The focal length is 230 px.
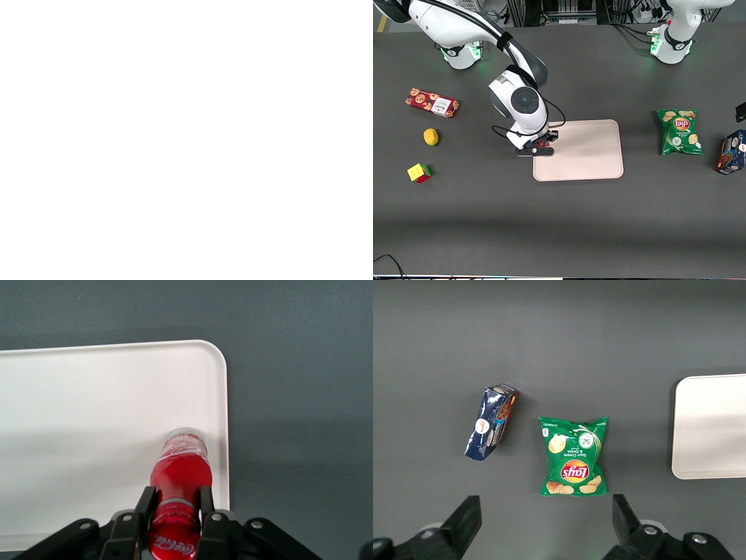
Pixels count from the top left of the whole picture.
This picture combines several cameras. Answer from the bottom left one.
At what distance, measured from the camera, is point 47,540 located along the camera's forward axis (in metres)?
0.096

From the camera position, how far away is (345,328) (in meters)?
0.262

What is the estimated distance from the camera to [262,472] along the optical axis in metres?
0.294

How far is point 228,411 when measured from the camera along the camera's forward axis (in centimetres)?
28.2

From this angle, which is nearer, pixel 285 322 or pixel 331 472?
pixel 285 322

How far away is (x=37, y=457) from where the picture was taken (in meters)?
0.303

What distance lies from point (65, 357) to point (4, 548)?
28.5 cm

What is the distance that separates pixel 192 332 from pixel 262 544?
23.3 centimetres

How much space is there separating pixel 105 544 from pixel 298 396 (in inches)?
10.36

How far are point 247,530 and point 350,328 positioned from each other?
27.7 centimetres

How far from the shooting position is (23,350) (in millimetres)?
269

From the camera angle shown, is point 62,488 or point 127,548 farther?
point 62,488

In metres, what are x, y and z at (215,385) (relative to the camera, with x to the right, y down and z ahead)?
(0.034, -0.041, 0.275)

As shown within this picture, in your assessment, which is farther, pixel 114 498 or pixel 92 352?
pixel 114 498

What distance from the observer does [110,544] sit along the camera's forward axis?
0.277 feet

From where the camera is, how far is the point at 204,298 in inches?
10.22

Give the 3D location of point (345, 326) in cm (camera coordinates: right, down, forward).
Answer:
(18.4, -10.7, 26.2)
